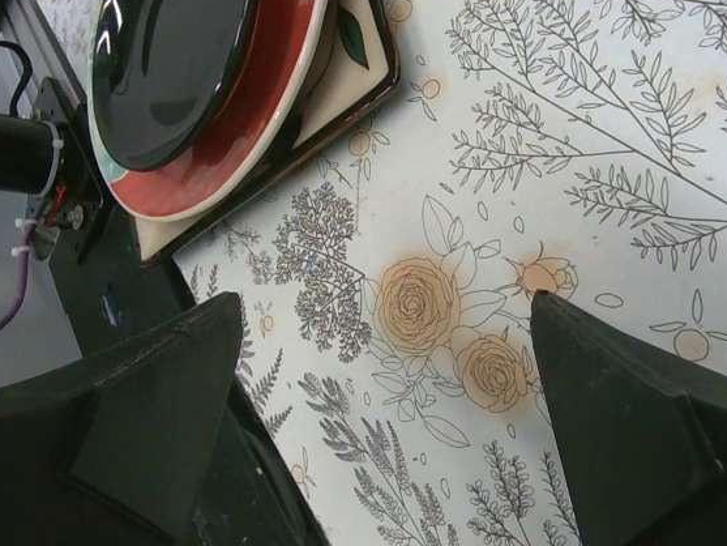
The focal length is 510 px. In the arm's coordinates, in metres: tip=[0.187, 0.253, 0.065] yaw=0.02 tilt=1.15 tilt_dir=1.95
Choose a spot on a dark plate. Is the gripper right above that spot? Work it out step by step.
Dark plate: at (179, 0)
Spot straight below the gripper: (474, 307)
Error right in the picture: about -0.135 m
Error up in the picture: about 0.154 m
Picture right, in the arm's axes = (cos(yaw), sin(yaw)) = (cos(0.02), sin(0.02)) = (1.000, 0.020)
Picture up, in the arm's axes = (-sin(yaw), cos(yaw)) = (-0.020, 1.000)
Move = error right * picture right + error up * picture up = -0.135 * (1.000, 0.020) + 0.154 * (-0.020, 1.000) = (-0.138, 0.151) m
Target = tip + move = (0.187, 0.253) + (-0.138, 0.151) = (0.049, 0.404) m
Length of the move = sqrt((-0.138)^2 + 0.151^2) = 0.205 m
Lined up (within 0.02 m)? 0.205 >= 0.02, so no
